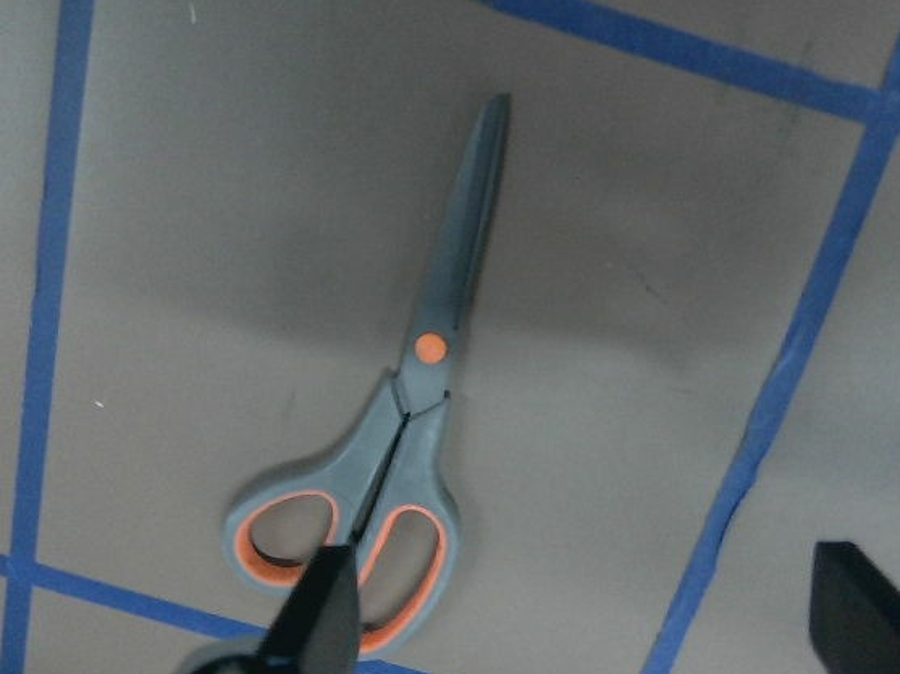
Gripper needs to go left or right to reach the scissors?
1: left
2: right
Answer: 1
Ignoring left-right and up-down, how far ahead of the fingers along the gripper's pointing direction is the scissors?
1: 9 cm
2: 20 cm
3: 43 cm
Answer: 1
